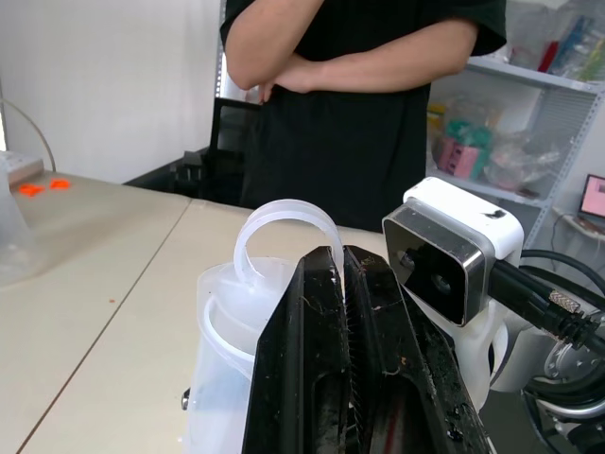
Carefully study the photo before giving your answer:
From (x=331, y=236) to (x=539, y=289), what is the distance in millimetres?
65

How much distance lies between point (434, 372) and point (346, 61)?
2.086ft

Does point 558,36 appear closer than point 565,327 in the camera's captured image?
No

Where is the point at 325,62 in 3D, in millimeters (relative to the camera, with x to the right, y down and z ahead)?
(40, -279, 627)

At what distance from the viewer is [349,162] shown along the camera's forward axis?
0.704m

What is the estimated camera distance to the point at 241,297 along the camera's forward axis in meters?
0.109

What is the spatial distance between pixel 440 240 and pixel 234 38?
0.572 metres

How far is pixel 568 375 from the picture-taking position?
0.715ft

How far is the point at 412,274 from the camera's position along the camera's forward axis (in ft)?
0.478

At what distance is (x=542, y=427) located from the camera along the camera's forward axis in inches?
11.02

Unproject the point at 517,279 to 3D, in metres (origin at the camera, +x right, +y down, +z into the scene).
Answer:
(0.067, 0.016, 0.116)

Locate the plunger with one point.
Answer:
(285,209)

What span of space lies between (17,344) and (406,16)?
0.704m

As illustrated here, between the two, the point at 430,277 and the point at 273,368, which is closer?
the point at 273,368

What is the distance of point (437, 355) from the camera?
0.213 feet

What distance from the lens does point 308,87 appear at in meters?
0.641

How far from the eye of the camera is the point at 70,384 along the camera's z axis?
30.8cm

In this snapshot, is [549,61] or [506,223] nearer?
[506,223]
